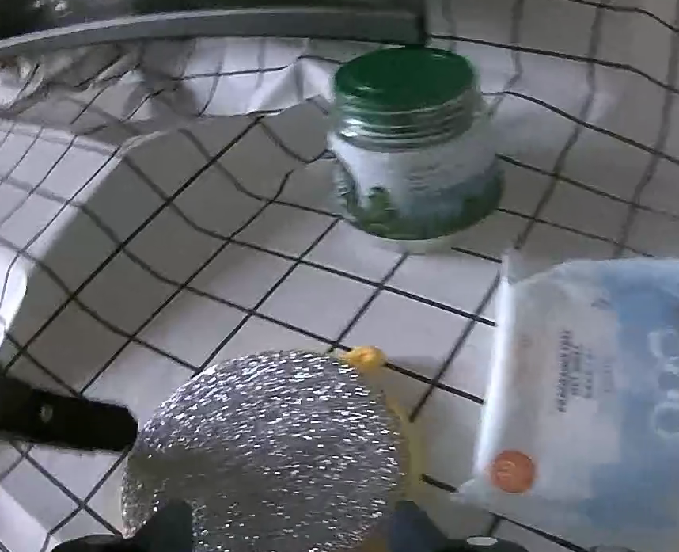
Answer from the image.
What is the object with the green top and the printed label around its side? It is a jar with a screw-on lid.
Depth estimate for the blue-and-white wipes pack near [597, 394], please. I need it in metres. ~0.194 meters
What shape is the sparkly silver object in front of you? It is round, like a disc.
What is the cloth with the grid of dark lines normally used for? Covering a surface
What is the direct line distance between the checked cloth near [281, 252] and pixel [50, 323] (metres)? ~0.127 meters
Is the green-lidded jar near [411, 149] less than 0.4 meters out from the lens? Yes
